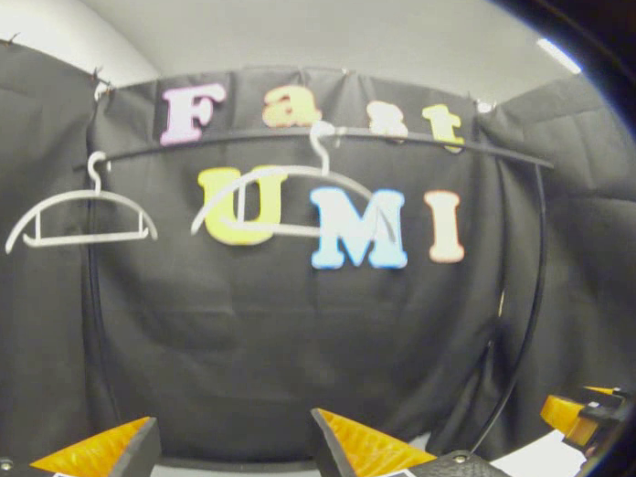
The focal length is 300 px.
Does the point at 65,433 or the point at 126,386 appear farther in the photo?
the point at 126,386

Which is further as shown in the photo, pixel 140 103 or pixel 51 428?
pixel 140 103

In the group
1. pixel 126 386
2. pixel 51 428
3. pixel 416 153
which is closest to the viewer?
pixel 51 428

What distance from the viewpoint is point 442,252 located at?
1199 mm

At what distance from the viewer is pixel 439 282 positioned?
1.200 metres

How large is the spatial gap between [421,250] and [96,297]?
1.351 metres

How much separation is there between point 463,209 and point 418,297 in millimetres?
495

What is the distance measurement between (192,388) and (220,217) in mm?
782

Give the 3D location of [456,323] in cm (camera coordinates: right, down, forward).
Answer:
(68.5, 40.6, 123.0)

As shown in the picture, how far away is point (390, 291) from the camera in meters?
1.152

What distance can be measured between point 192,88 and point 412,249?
120.3 cm

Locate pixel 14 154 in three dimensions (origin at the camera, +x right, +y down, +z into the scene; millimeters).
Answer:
(-968, -401, 548)

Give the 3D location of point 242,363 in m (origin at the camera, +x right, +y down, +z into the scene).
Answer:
(-0.269, 0.542, 0.996)

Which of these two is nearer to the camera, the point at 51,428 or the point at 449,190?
the point at 51,428

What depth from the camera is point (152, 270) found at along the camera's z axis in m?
0.951

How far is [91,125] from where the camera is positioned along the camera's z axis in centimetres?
91.9

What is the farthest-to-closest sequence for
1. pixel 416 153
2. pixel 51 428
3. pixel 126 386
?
pixel 416 153
pixel 126 386
pixel 51 428

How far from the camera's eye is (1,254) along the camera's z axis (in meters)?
0.516

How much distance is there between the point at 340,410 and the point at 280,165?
3.874ft

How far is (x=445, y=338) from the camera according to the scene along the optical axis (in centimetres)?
123.0

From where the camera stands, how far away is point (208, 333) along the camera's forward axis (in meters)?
0.978

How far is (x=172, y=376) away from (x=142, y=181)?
0.903 meters

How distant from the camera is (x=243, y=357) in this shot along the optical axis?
3.278ft
